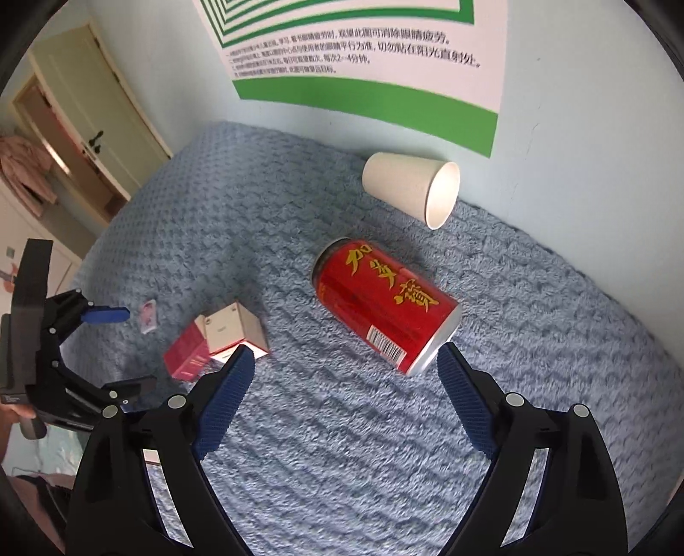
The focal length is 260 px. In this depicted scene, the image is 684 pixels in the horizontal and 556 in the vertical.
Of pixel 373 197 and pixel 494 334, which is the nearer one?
pixel 494 334

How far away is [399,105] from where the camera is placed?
0.23 m

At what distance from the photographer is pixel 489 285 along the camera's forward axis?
21.9cm

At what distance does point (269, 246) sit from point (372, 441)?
228mm

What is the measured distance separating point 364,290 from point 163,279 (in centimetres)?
29.9

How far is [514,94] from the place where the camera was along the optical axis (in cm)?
13.5

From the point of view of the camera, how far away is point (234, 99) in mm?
428

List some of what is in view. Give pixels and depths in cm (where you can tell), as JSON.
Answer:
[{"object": "door", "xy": [89, 111]}, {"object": "green-and-white poster", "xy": [363, 64], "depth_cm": 20.7}, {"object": "wall", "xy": [570, 143]}]

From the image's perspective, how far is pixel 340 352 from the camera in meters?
0.22

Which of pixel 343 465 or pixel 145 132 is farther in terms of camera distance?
pixel 145 132

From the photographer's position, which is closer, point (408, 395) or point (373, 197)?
point (408, 395)

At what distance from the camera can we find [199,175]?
1.370 ft

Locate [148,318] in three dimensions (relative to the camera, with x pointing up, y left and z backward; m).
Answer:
(-0.052, 0.263, -0.276)

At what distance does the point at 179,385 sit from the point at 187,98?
0.84 metres

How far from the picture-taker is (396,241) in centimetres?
26.1

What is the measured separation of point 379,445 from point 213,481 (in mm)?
167

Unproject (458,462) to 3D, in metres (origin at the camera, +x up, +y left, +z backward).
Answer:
(-0.143, -0.089, -0.155)

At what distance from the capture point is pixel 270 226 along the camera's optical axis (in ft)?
1.00
